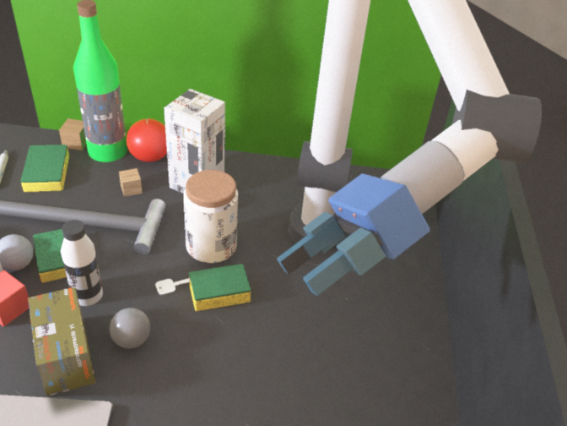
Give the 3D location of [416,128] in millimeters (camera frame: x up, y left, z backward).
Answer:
(198, -313, -1486)

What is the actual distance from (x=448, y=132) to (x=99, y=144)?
0.727 m

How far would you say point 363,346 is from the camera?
0.931 m

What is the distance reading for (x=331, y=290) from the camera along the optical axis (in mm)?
1007

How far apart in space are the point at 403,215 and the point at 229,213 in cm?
40.0

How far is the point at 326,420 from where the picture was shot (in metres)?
0.838

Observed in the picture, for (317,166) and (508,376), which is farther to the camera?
(317,166)

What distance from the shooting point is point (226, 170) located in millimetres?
1213

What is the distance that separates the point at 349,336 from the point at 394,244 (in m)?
0.351

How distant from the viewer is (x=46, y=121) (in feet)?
5.192

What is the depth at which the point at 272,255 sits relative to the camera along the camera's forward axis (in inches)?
41.49

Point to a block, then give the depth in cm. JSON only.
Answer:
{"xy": [73, 134], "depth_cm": 120.4}

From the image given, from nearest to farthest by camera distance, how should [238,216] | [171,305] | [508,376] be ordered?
[508,376] < [171,305] < [238,216]

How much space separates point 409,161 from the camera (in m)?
0.663

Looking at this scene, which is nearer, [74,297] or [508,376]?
[508,376]

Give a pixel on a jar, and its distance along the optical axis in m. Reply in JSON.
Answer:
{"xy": [211, 215], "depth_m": 0.954}

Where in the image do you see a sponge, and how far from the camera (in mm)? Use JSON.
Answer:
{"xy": [45, 168], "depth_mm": 1137}

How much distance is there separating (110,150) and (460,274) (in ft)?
2.226

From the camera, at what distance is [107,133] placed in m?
1.164

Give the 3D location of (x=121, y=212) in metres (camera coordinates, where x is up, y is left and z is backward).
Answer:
(0.001, 0.286, -1.105)
